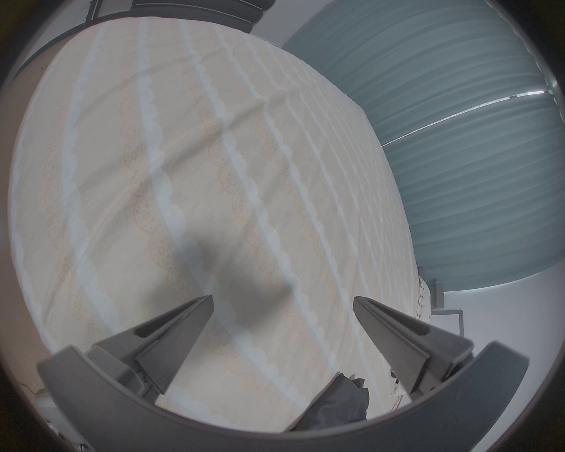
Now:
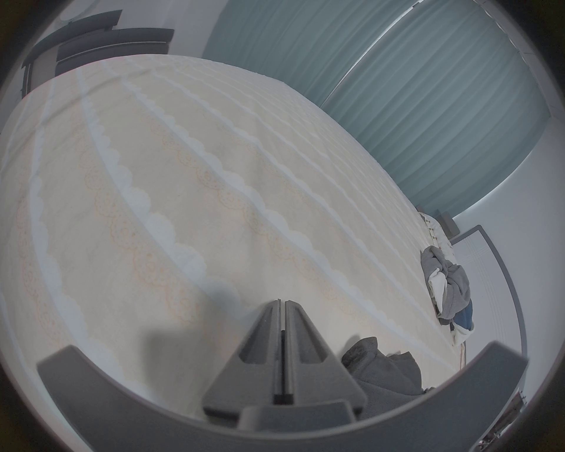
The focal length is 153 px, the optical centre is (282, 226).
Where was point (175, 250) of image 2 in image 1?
[323, 344]
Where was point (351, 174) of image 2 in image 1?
[389, 260]
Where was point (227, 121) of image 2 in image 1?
[346, 227]
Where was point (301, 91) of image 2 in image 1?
[372, 122]
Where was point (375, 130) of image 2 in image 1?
[419, 190]
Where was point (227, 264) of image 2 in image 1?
[335, 346]
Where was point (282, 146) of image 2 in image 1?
[366, 250]
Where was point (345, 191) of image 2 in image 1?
[381, 285]
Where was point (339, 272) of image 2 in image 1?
[362, 344]
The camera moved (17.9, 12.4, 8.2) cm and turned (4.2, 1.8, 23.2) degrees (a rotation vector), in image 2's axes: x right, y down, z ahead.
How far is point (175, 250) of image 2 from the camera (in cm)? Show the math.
Match in image 1: (323, 344)
Lens distortion: too large to triangulate
Depth by eye ≈ 8.2 cm
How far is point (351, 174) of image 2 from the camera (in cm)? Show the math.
Match in image 1: (389, 260)
Lens distortion: too large to triangulate
Depth by eye ≈ 33.8 cm
